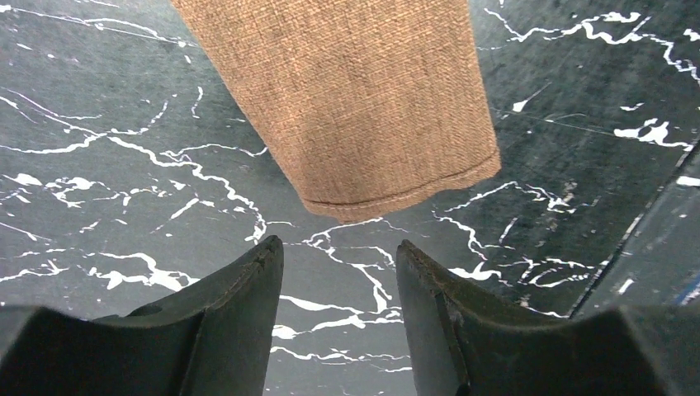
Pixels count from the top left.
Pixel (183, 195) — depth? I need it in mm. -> 165 millimetres
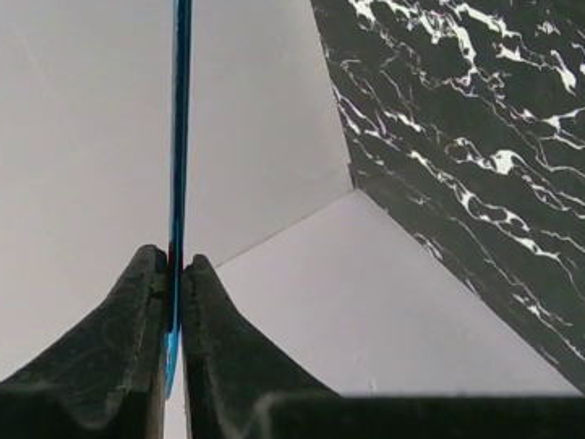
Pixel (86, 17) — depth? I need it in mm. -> 532 millimetres
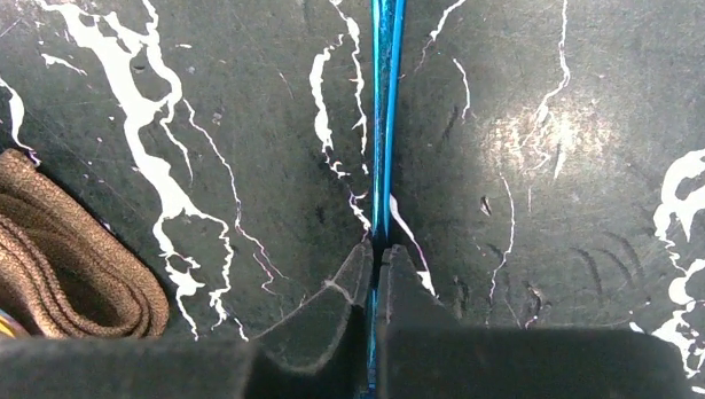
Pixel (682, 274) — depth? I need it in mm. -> 141 millimetres
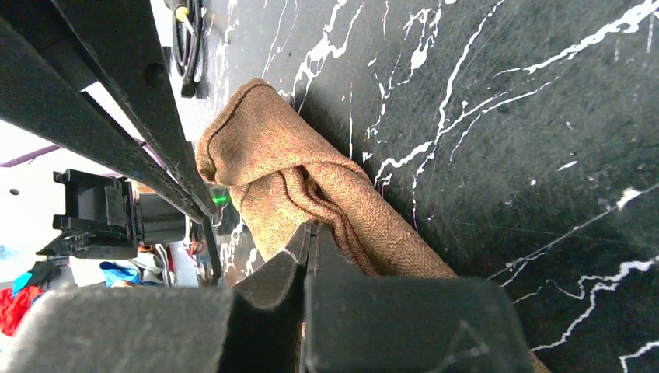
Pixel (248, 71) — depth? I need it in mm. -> 240 millimetres
